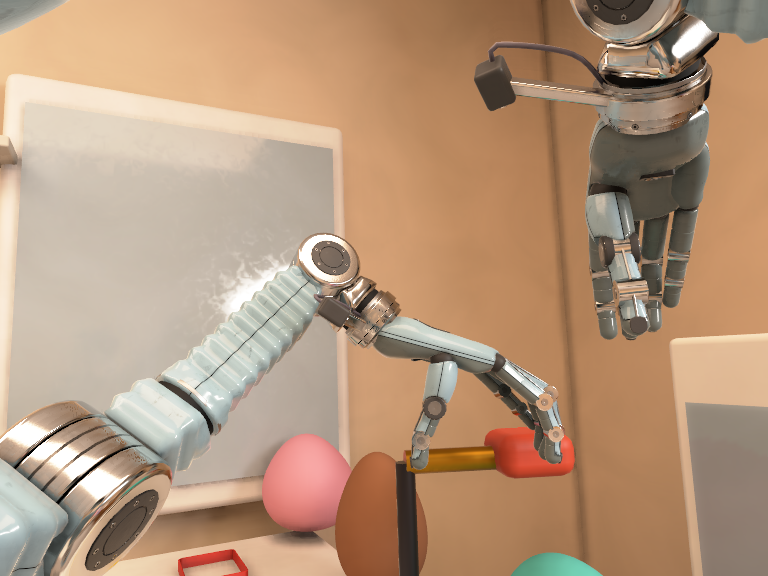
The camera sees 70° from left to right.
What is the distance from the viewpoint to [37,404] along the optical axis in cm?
119.4

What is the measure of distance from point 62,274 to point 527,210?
1528 millimetres

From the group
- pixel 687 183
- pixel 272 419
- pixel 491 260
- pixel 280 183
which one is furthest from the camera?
pixel 491 260

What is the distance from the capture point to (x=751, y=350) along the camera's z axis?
768 mm

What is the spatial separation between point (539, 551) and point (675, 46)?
191.8cm

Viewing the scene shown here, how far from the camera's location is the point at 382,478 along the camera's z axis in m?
0.839

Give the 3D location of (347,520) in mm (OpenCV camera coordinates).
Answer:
(-56, 359, 840)

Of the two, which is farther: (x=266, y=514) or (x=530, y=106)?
(x=530, y=106)

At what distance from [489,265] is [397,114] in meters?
0.611

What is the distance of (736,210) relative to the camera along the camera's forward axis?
1.503 metres

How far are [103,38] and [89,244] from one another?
0.594m

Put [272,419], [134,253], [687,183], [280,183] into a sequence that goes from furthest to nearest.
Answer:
1. [280,183]
2. [272,419]
3. [134,253]
4. [687,183]

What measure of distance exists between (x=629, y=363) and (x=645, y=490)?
0.401 metres

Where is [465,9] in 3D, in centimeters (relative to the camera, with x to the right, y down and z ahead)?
(30.6, -104.4, 204.1)

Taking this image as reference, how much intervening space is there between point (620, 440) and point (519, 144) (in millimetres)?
1120

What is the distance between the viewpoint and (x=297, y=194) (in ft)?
5.022

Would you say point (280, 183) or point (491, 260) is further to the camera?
point (491, 260)

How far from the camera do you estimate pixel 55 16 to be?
1.410m

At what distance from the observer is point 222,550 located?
117.3 centimetres

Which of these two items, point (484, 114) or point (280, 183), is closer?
point (280, 183)

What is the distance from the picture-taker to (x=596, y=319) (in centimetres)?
192.7

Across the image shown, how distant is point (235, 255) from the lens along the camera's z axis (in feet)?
4.693

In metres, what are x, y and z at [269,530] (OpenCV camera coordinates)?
(-0.311, 0.659, 1.478)
